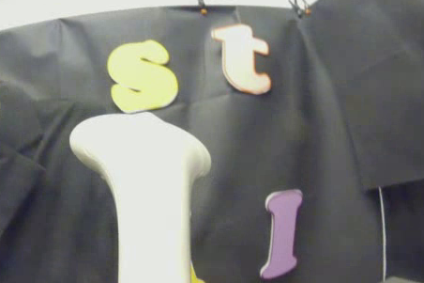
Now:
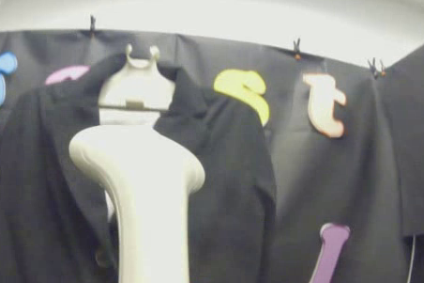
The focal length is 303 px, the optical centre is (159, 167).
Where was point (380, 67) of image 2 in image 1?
[303, 5]
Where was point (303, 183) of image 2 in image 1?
[235, 153]
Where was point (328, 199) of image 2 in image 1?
[268, 164]
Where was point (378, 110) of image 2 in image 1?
[310, 51]
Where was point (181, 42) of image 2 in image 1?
[65, 27]
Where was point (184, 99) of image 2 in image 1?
[6, 132]
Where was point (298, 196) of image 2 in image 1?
[233, 168]
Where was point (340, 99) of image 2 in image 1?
[262, 48]
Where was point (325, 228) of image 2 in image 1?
[272, 198]
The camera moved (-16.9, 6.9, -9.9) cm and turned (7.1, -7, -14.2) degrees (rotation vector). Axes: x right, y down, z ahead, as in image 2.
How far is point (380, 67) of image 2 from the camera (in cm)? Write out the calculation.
In image 1: (303, 5)
Lens distortion: too large to triangulate
Depth ≈ 103.4 cm
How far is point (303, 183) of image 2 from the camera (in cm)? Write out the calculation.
In image 1: (235, 153)
Lens distortion: too large to triangulate
Depth ≈ 90.2 cm
